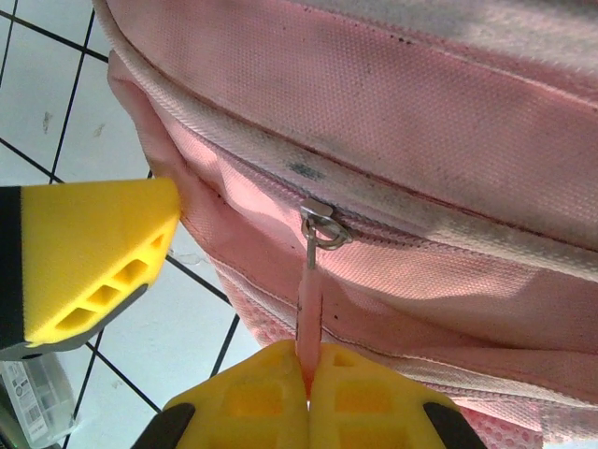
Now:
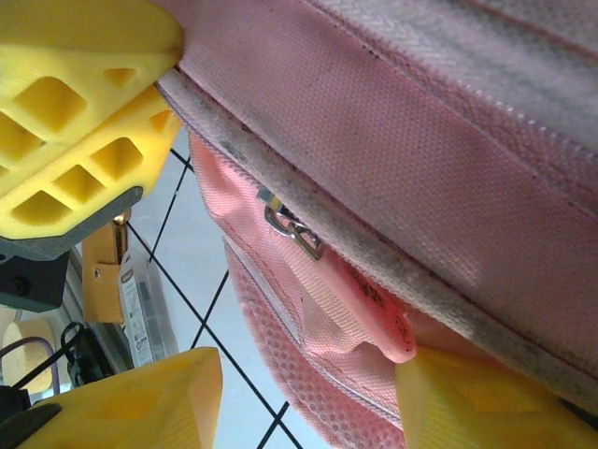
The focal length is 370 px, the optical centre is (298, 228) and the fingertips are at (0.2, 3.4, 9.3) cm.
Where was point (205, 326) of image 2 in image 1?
[97, 355]
